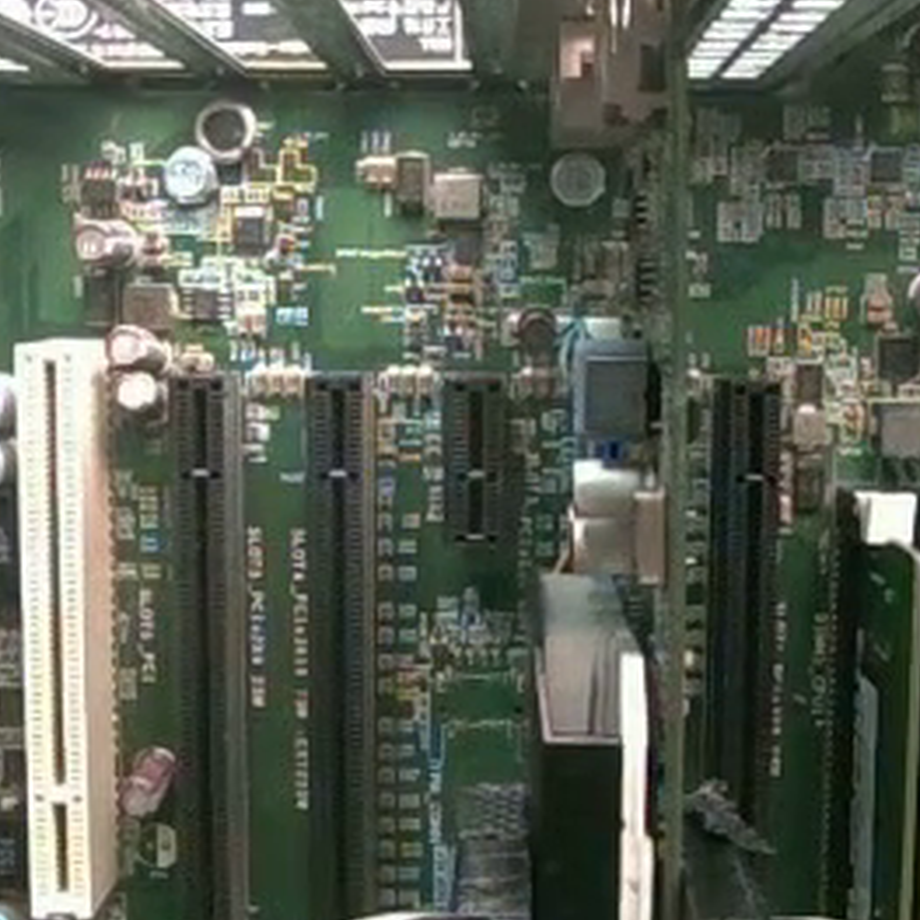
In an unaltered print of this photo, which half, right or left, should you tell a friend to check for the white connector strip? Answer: left
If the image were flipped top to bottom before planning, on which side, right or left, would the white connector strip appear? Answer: left
